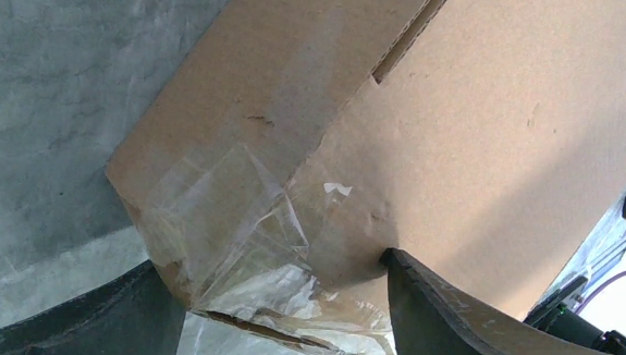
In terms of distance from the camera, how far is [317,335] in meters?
0.14

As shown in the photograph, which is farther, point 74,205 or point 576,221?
point 576,221

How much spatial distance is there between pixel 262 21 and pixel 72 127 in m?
0.06

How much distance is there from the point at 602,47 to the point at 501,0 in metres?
0.08

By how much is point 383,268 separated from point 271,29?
0.249 ft

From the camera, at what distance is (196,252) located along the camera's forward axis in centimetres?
10.8

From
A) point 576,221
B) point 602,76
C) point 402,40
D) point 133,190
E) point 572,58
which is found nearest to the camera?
point 402,40

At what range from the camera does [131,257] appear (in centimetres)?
16.1

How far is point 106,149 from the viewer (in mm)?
139

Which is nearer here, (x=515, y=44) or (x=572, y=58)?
(x=515, y=44)

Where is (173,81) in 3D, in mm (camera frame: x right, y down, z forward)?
(-41, -28, 139)

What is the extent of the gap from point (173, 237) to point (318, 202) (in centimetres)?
3.6

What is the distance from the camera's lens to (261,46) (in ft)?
0.40

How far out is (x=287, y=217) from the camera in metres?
0.11

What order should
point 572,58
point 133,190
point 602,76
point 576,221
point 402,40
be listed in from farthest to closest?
point 576,221 > point 602,76 > point 572,58 > point 133,190 > point 402,40

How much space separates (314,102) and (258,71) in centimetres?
2.1

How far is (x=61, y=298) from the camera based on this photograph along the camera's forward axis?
0.15 meters

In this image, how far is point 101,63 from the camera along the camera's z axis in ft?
0.42

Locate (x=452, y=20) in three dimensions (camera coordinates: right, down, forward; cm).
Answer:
(3.2, -3.6, 11.0)

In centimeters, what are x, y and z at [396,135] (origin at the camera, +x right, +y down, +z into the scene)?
(2.1, -1.0, 11.7)

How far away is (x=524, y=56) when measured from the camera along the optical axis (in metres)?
0.14

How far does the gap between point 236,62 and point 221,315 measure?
6.4 centimetres

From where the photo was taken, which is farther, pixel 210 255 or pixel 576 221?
pixel 576 221
